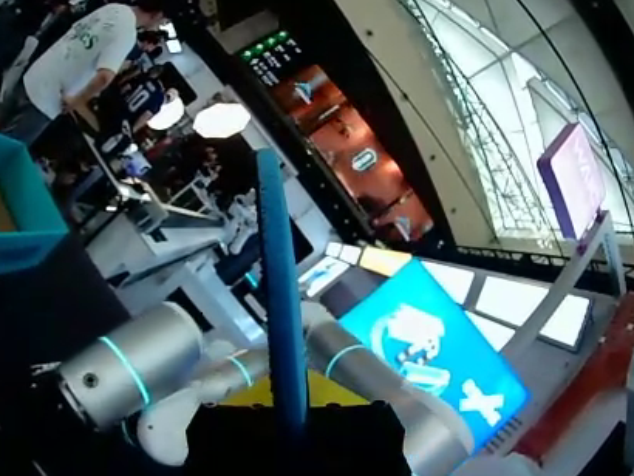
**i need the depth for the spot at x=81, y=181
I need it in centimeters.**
221.1 cm.

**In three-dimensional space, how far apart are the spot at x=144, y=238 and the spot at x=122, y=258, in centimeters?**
26.0 cm.

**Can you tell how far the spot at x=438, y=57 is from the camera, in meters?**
4.783 m.

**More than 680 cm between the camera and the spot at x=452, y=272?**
No.

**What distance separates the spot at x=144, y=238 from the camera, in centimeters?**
234.1 cm.

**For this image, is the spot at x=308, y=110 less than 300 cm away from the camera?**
No.

